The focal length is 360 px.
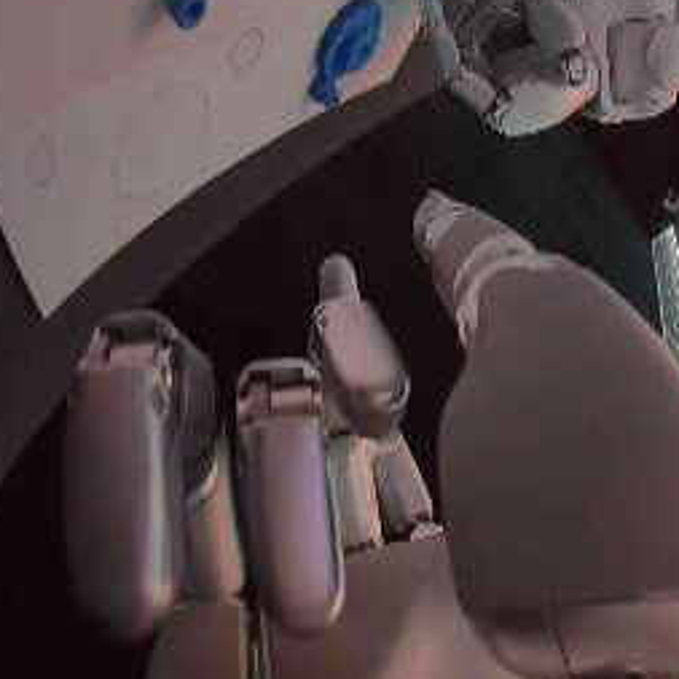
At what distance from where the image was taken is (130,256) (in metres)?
0.240

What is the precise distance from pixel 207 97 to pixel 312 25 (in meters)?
0.081

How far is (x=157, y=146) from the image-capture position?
0.184m

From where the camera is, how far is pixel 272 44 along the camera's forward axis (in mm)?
198

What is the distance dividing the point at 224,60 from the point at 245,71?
0.023m

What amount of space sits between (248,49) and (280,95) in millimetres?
64

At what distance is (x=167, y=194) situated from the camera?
0.223 metres

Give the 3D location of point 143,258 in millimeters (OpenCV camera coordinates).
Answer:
(-149, -45, 256)

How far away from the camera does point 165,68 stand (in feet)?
0.490

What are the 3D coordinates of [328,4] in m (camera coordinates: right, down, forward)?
(-0.018, -0.176, 0.204)

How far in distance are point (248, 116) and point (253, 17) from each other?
0.071m

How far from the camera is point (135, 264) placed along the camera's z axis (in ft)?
0.821

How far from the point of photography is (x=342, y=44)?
0.784ft

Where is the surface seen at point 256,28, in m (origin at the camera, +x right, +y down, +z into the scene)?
(-0.055, -0.137, 0.177)

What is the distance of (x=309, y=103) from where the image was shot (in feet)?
0.952

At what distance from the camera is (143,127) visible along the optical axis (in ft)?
0.543
